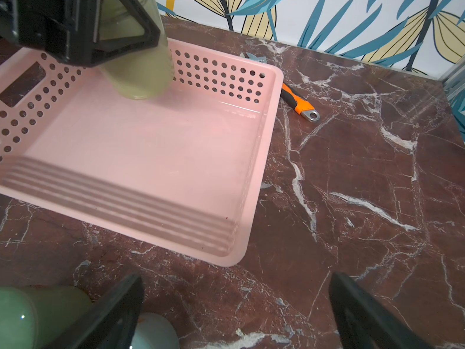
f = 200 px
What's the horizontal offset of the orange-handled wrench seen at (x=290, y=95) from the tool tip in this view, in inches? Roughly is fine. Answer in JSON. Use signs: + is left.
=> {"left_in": -4}
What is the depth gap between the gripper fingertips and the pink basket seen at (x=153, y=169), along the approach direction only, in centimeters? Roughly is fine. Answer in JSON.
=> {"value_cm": 20}
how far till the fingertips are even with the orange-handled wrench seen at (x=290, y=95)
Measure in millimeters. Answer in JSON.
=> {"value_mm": 320}
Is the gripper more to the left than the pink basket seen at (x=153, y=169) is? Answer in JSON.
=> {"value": false}
